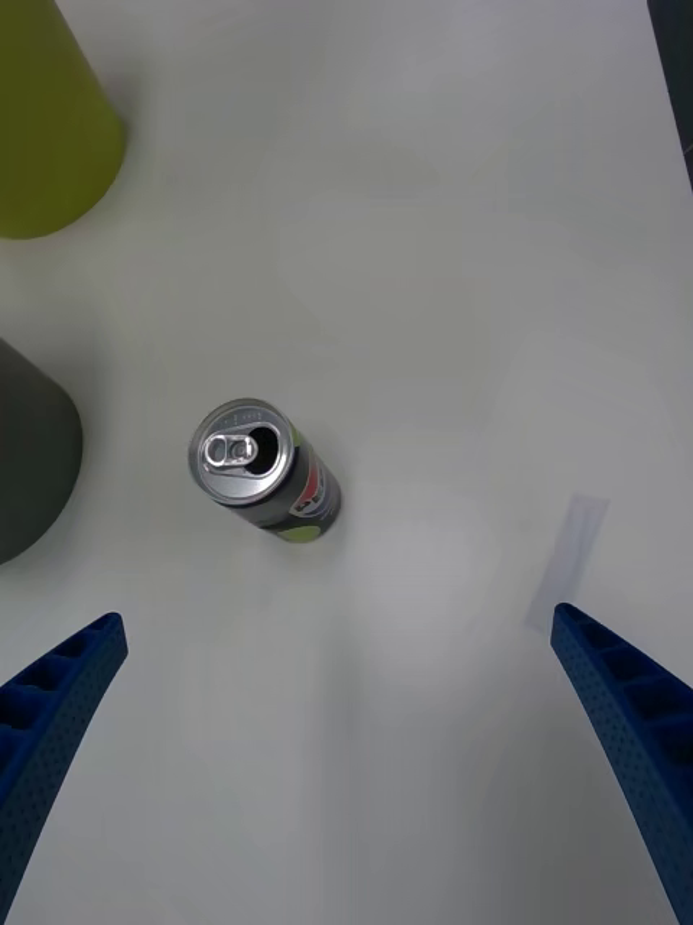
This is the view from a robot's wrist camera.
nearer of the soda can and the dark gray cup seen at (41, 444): the soda can
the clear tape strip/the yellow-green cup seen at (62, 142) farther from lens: the yellow-green cup
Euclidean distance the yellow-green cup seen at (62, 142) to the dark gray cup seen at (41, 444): 0.242 m
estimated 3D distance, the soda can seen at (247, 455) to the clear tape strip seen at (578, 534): 0.190 m
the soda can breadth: 0.048 m
